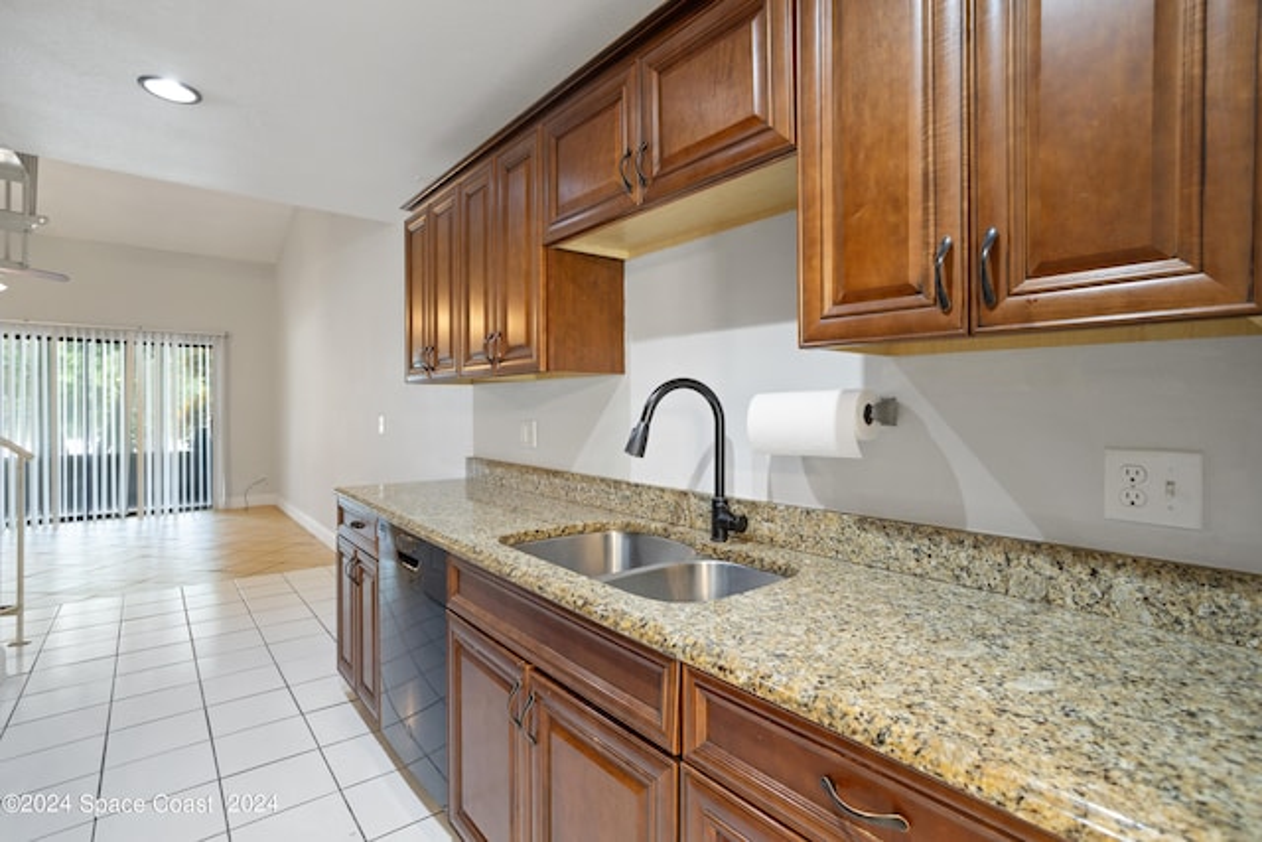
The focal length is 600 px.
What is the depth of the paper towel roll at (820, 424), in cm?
130.0
